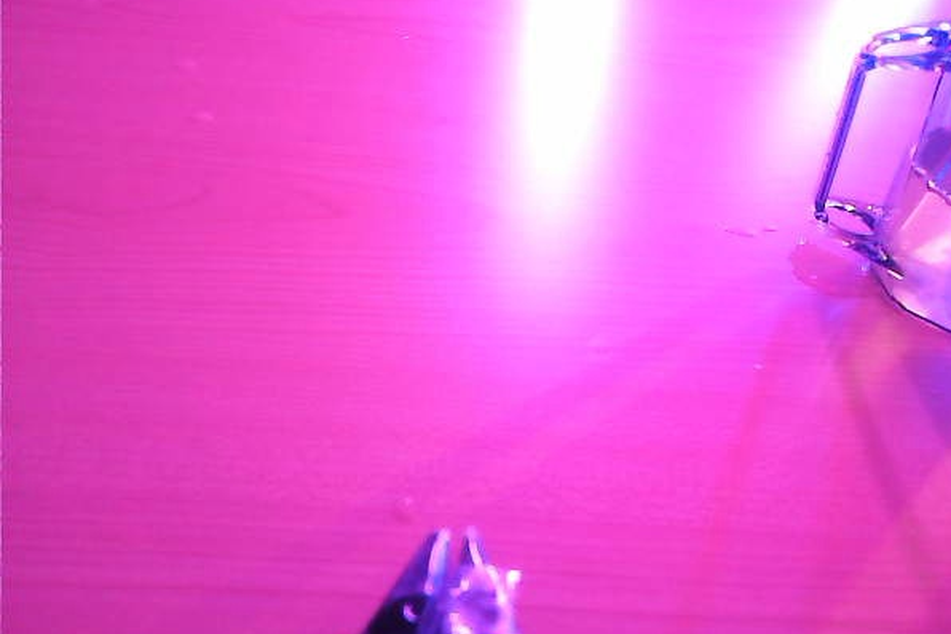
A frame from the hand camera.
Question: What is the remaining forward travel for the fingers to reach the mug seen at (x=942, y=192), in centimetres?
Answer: About 17.6 cm along the axis.

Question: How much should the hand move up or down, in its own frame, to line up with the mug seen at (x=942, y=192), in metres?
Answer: Move the gripper 0.021 m down.

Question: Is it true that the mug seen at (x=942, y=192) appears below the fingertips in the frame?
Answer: No.

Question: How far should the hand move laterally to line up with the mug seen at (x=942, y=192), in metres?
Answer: Maybe 0.156 m right.

